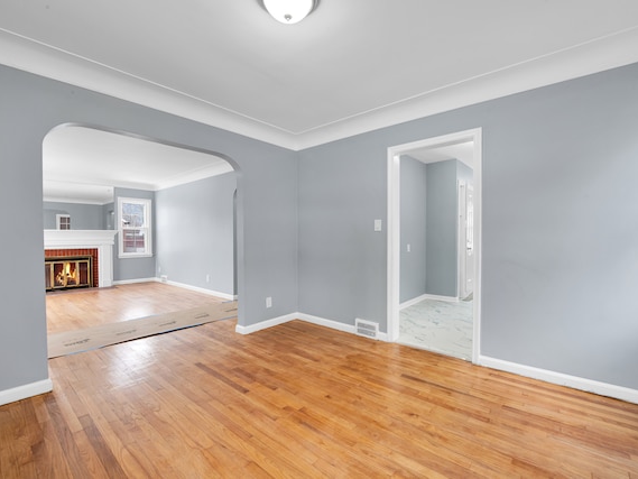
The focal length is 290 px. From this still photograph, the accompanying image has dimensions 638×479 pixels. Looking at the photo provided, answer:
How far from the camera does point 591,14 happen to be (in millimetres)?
1830

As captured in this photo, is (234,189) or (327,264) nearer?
(327,264)

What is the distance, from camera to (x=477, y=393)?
2269mm

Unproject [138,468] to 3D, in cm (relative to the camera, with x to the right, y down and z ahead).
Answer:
(-98, 124, 156)

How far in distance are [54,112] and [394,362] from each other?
370cm

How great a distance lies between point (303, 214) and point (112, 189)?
6.64 meters

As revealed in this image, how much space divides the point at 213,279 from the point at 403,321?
4072 millimetres

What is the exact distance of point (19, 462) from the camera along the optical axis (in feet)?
5.26

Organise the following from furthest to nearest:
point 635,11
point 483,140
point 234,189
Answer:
1. point 234,189
2. point 483,140
3. point 635,11

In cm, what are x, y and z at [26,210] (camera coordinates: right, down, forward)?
(-228, -23, 225)

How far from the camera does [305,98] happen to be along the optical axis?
2.99 m

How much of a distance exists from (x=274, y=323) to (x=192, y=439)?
2237mm

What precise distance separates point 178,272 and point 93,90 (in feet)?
17.6

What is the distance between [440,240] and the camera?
5526 mm

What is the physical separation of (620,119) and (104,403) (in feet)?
14.6

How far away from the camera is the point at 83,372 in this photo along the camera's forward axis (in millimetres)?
2649

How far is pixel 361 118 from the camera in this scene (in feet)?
11.5

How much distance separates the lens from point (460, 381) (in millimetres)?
2441

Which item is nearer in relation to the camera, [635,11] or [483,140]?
[635,11]

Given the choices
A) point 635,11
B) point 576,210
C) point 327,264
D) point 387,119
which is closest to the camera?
point 635,11

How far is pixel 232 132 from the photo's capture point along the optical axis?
3.54 metres

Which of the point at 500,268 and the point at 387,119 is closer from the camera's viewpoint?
the point at 500,268

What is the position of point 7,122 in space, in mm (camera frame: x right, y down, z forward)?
(-2323, -871, 2151)
